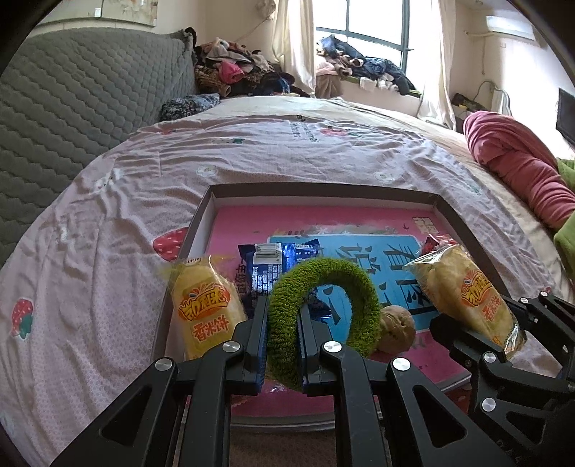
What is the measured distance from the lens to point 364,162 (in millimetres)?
345

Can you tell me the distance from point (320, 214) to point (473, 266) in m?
0.171

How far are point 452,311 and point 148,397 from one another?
14.7 cm

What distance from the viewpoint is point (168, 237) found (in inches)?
8.53

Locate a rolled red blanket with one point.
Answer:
(518, 169)

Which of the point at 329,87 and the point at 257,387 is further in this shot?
the point at 329,87

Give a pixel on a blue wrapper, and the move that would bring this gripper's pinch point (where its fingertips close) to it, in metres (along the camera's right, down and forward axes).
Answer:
(270, 266), offset (-0.010, -0.020, 0.032)

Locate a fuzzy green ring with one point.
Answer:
(323, 305)

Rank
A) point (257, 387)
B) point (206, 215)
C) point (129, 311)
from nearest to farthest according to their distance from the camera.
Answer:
point (257, 387) < point (129, 311) < point (206, 215)

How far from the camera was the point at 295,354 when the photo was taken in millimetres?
96

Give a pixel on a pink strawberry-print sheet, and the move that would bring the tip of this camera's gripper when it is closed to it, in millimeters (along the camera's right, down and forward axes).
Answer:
(108, 252), offset (-202, -28, 66)

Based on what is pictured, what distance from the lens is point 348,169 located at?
0.324 m

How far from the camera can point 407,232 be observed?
0.761 ft

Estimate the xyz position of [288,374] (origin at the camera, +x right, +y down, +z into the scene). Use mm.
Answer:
(2, 61, 94)

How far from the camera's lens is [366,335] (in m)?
0.114

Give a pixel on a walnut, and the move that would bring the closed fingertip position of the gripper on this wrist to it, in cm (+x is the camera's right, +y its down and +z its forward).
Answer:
(397,329), offset (7.4, 1.9, -0.7)

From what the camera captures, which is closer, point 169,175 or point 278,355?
point 278,355

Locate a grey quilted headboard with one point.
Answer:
(72, 101)

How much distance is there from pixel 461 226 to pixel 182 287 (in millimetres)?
302

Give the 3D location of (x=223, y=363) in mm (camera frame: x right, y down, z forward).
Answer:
(-22, 42, 69)

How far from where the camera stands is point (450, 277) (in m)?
0.100

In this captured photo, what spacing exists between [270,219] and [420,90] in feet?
10.252

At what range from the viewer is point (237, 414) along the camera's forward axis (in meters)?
0.107
